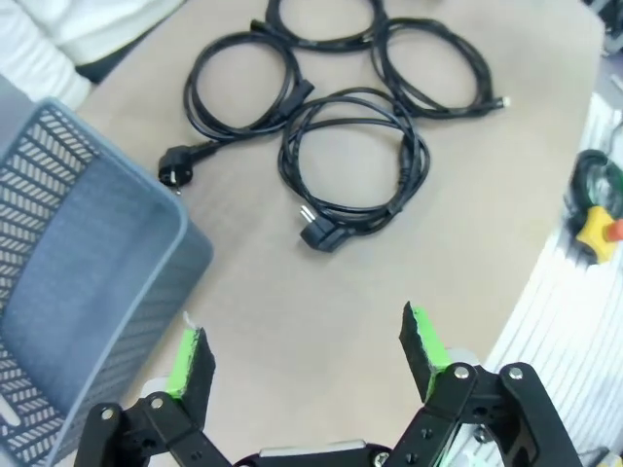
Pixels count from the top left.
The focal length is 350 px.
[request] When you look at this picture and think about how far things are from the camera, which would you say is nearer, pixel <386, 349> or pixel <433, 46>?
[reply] pixel <386, 349>
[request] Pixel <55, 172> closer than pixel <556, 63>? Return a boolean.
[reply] true
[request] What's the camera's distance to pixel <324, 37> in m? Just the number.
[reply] 0.411
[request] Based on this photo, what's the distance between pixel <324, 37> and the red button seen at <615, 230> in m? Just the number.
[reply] 0.552
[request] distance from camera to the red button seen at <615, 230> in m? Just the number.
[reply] 0.435
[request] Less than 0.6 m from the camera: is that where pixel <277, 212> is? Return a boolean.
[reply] true
